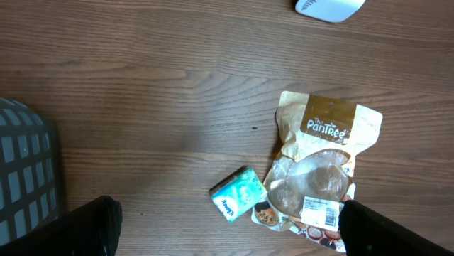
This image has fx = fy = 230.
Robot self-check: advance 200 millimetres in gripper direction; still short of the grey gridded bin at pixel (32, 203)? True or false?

False

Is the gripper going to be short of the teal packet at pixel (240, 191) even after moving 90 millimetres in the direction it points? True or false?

True

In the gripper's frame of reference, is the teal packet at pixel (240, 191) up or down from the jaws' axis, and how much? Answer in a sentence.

In the gripper's own frame, the vertical correction needed to align with the teal packet at pixel (240, 191) is 163 millimetres down.

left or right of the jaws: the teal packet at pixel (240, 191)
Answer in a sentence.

I'd say right.

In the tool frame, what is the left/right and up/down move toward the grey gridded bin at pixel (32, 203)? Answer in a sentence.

It's 199 millimetres left and 98 millimetres down in the gripper's frame.

